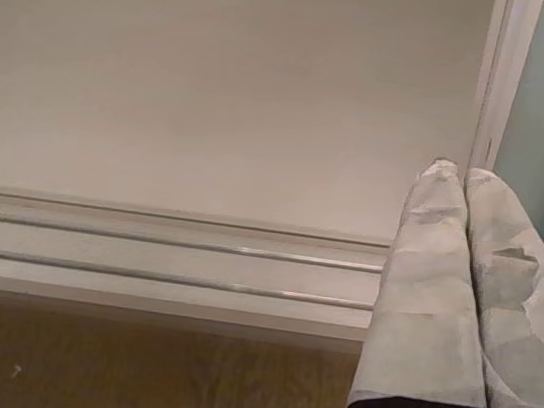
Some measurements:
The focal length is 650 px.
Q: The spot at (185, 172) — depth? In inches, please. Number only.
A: 30.5
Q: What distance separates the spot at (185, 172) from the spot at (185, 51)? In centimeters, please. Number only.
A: 17.3
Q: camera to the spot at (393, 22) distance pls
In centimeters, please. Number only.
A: 83.1
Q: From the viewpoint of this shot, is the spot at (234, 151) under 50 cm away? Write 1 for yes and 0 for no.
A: 0
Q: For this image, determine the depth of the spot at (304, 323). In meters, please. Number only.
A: 0.693
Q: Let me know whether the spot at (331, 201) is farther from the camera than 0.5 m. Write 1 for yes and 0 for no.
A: 1
